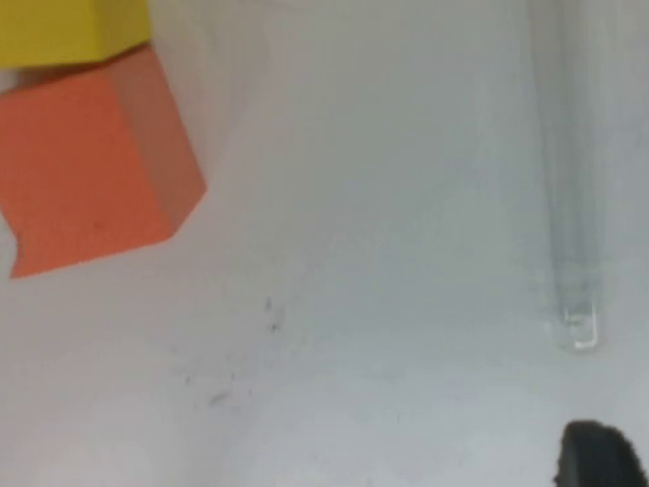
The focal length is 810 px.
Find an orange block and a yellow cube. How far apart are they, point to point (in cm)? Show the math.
Orange block: at (100, 178), depth ~ 18.7 cm
Yellow cube: at (68, 9), depth ~ 17.9 cm
Difference across the image ~ 3.6 cm
Depth difference = 18.7 - 17.9 = 0.8 cm
Distance = sqrt(difference across the image**2 + depth difference**2) = sqrt(3.6**2 + 0.8**2) = 3.7 cm
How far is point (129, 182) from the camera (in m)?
0.187
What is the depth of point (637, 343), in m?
0.223
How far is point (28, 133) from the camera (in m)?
0.184
